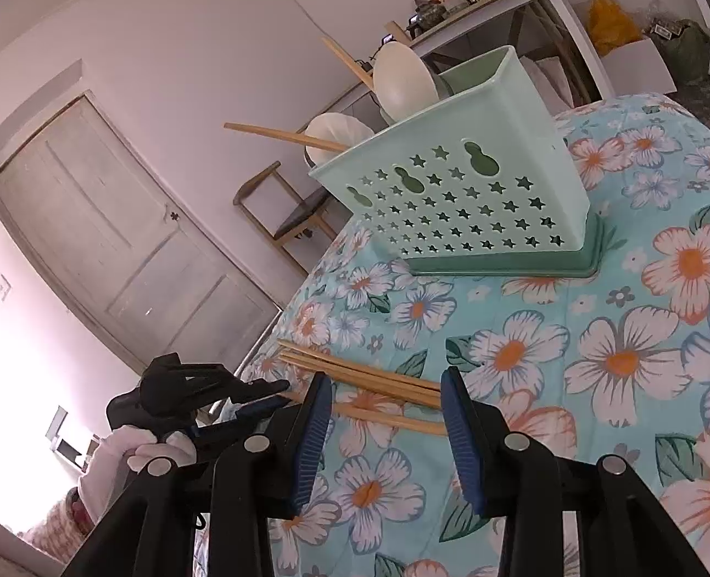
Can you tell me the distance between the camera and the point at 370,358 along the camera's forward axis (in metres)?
0.273

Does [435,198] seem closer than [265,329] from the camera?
Yes

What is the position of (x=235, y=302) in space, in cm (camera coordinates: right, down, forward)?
(-71.1, 8.1, 192.0)

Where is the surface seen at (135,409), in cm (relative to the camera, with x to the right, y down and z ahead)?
(-19.7, 10.4, 24.0)

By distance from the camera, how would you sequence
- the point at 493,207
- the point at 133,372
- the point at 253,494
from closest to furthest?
the point at 253,494 < the point at 493,207 < the point at 133,372

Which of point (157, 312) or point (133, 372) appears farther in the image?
point (157, 312)

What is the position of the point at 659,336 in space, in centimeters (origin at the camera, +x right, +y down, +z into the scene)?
(14.7, 2.3, 11.3)

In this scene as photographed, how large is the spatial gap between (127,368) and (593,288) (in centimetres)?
170.4

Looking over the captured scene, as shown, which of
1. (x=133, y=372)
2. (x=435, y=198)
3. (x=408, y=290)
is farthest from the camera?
(x=133, y=372)

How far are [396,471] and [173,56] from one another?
2.383 metres

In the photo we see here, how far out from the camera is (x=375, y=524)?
15.5 cm

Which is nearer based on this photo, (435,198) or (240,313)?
(435,198)

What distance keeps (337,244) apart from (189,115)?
5.702 ft

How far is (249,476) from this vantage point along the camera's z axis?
0.065m

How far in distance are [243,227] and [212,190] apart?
284 mm

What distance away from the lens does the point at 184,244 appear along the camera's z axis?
68.89 inches

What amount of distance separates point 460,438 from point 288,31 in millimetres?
2793

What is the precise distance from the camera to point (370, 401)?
0.226 metres

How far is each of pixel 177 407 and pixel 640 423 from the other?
334mm

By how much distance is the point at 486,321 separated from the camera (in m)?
0.214

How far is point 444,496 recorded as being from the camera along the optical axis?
14.5cm

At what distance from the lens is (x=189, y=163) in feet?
5.424

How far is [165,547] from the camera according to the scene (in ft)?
0.149
